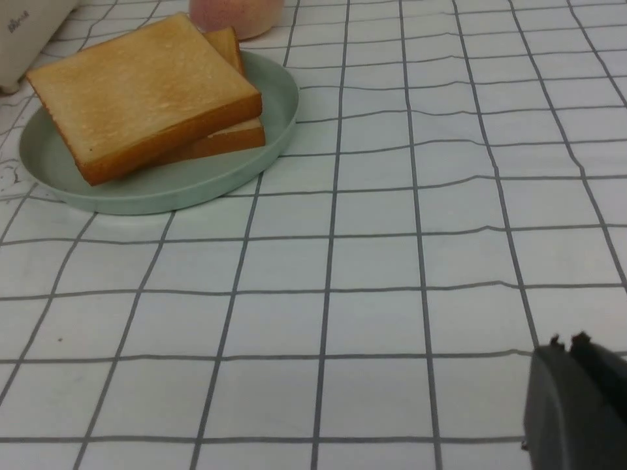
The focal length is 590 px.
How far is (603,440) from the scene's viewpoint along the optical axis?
0.079m

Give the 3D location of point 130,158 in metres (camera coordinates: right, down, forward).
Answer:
(-0.108, -0.045, 0.358)

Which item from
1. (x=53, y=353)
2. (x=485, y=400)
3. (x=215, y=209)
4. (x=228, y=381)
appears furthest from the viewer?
(x=215, y=209)

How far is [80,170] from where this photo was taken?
36.6 centimetres

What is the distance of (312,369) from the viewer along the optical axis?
0.263m

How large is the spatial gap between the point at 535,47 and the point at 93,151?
32.4cm

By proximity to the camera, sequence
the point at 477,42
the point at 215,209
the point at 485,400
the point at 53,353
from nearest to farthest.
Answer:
the point at 485,400
the point at 53,353
the point at 215,209
the point at 477,42

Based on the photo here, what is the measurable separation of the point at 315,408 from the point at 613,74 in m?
0.319

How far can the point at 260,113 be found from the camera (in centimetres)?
38.2

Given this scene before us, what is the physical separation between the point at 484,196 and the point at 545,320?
90 millimetres

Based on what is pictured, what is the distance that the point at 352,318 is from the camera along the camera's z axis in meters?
0.280

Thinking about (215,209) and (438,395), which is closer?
(438,395)

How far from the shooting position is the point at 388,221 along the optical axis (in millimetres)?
326

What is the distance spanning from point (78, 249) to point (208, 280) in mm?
85

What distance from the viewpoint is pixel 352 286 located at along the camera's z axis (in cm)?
29.5

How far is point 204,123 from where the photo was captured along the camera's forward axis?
1.210 ft

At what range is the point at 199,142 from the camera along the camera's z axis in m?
0.379

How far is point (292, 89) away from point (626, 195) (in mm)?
225

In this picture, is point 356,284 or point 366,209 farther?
point 366,209

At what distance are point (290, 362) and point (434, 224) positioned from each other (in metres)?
0.113

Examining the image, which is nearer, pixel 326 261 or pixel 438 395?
pixel 438 395

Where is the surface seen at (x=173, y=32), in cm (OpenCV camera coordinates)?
(-9.7, -14.0, 42.0)

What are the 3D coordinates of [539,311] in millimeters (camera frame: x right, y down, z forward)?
(104, 35, 269)
